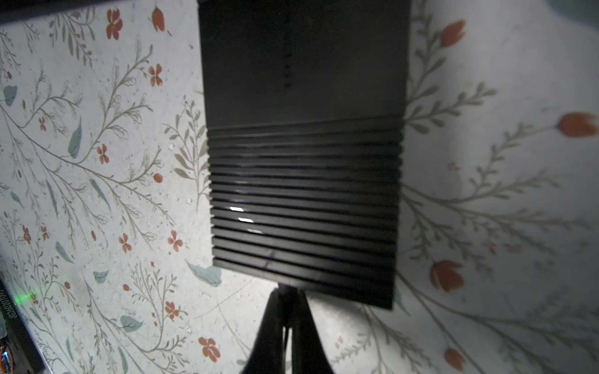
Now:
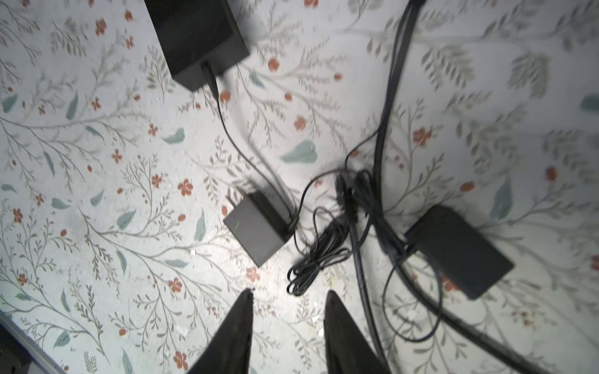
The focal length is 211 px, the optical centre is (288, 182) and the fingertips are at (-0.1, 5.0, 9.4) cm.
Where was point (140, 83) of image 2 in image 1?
[165, 158]
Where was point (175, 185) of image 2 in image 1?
[196, 335]
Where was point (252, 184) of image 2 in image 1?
out of view
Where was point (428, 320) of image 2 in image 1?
out of view
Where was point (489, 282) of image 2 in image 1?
out of view
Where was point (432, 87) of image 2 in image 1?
out of view
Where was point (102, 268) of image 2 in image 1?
[103, 350]
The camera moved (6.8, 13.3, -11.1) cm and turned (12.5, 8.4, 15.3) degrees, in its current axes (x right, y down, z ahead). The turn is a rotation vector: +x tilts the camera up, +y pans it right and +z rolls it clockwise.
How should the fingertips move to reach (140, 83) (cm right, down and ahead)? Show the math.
Match in image 1: (165, 158)
Lens distortion: small
Corrected for the turn = (165, 158) rotated by (-12.5, -8.4, -15.3) degrees = (121, 246)
Parallax in y = 246 − 83 = 163 px
Pixels from centre = 246 − 182 = 64 px
Depth = (focal length × move down − pixels from centre × move ahead) / parallax = (211 × 13.3 − 64 × (-11.1)) / 163 = (2806.3 − (-710.4)) / 163 = 3516.7 / 163 = 21.6 cm
Right of the camera ≈ -15.2 cm
Down from the camera ≈ -9.5 cm
Offset = (right, down, depth) − fingertips = (-15.2, -9.5, 21.6) − (-0.1, 5.0, 9.4) = (-15.1, -14.5, 12.2) cm
Would the fingertips close on that exact spot? no
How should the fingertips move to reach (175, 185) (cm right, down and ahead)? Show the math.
Match in image 1: (196, 335)
Lens distortion: small
Corrected for the turn = (196, 335) rotated by (-12.5, -8.4, -15.3) degrees = (195, 469)
Parallax in y = 469 − 185 = 284 px
Pixels from centre = 469 − 182 = 287 px
Depth = (focal length × move down − pixels from centre × move ahead) / parallax = (211 × 13.3 − 287 × (-11.1)) / 284 = (2806.3 − (-3185.7)) / 284 = 5992 / 284 = 21.1 cm
Right of the camera = (x − centre x) × depth / focal length = (175 − 288) × 21.1 / 211 = -11.3 cm
Down from the camera = (y − centre y) × depth / focal length = (185 − 182) × 21.1 / 211 = 0.3 cm
Offset = (right, down, depth) − fingertips = (-11.3, 0.3, 21.1) − (-0.1, 5.0, 9.4) = (-11.2, -4.7, 11.7) cm
Would the fingertips close on that exact spot? no
